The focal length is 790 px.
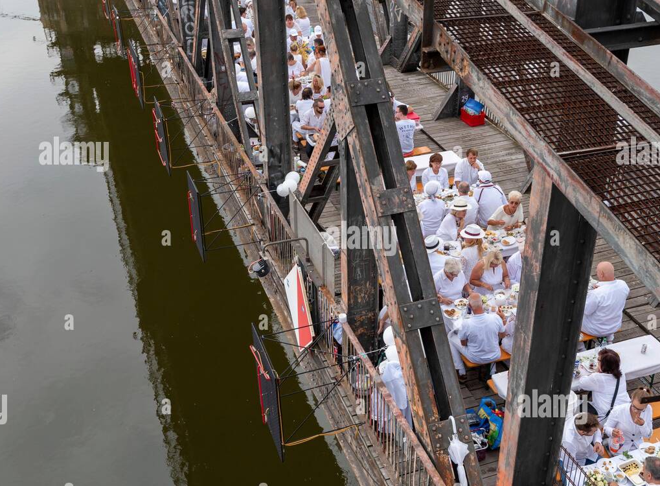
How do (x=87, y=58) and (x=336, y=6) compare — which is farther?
(x=87, y=58)

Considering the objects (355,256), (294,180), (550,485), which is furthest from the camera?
(294,180)

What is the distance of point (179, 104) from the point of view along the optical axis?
520 inches

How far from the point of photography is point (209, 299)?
12.5 m

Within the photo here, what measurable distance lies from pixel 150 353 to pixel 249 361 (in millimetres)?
1530

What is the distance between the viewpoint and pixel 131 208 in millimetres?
14970

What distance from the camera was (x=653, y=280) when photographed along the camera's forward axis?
2.84 meters

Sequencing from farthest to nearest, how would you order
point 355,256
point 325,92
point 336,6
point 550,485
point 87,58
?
point 87,58 > point 325,92 > point 355,256 > point 336,6 > point 550,485

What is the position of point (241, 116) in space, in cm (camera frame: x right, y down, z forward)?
(-111, -158, 1000)

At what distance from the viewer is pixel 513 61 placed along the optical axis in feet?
12.4

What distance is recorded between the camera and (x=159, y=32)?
1560 cm

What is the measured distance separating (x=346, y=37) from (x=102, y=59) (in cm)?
1733

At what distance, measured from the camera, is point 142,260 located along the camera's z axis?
13.5 m

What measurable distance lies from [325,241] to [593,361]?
2.85 m

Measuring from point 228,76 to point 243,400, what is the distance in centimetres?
424

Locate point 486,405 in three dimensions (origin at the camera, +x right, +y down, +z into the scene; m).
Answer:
(1.47, 1.52, 7.28)

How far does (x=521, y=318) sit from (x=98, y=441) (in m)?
7.53

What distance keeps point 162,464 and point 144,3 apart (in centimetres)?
1188

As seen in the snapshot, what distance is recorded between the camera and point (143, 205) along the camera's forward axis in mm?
15035

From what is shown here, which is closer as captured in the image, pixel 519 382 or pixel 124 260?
pixel 519 382

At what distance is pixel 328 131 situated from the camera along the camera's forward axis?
6850 millimetres

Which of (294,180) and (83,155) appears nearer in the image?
(294,180)

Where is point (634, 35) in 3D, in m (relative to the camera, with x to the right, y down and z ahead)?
(1.43, -0.98, 3.69)
